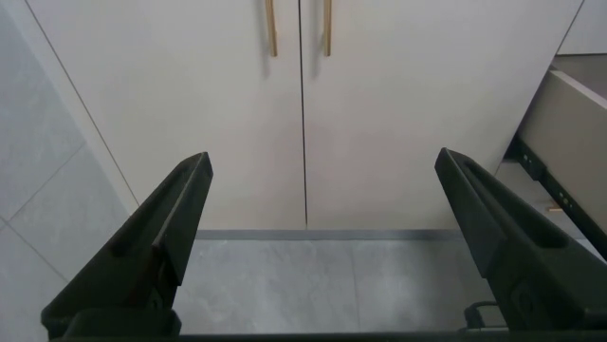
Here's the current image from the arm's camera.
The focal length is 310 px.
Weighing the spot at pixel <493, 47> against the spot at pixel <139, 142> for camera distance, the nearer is the spot at pixel <493, 47>.
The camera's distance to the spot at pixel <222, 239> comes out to 84.8 centimeters.
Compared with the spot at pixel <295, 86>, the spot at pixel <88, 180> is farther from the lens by 8.9 centimeters.
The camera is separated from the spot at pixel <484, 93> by 49.1 centimeters.
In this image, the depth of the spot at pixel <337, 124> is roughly 54.3 centimeters.
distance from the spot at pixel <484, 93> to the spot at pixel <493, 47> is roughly 7.5 centimeters
